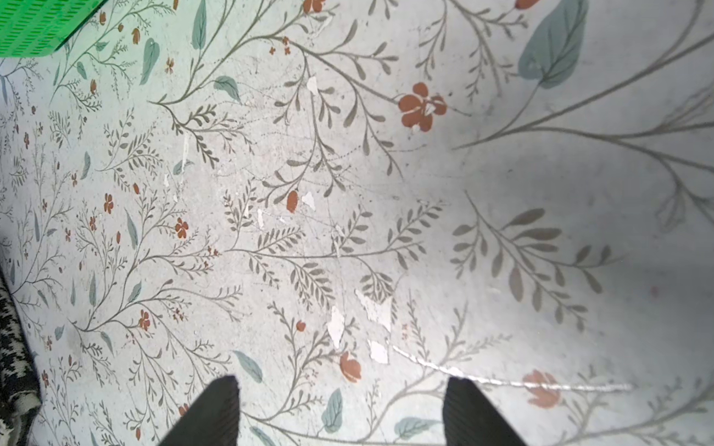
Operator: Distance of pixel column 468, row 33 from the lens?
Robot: 5.4 in, roughly.
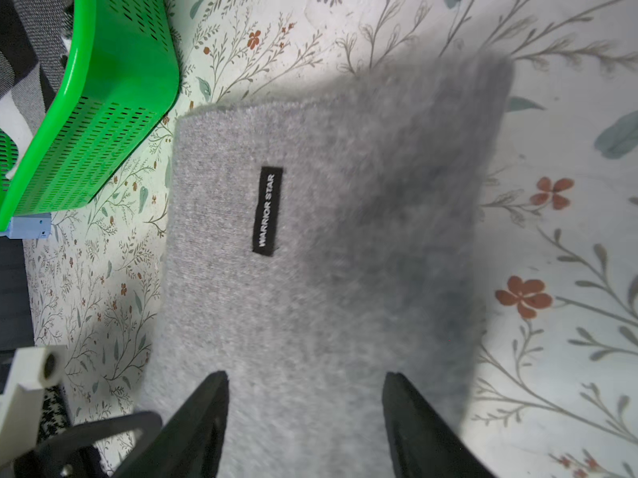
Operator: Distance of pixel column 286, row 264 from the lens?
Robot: 6.5 in, roughly.
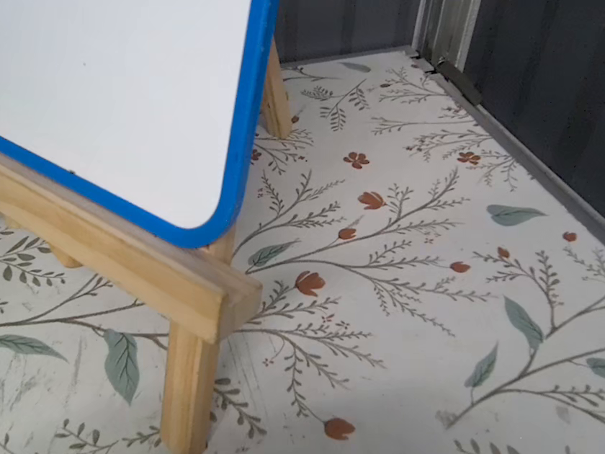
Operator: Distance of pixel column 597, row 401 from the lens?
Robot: 8.7 in, roughly.
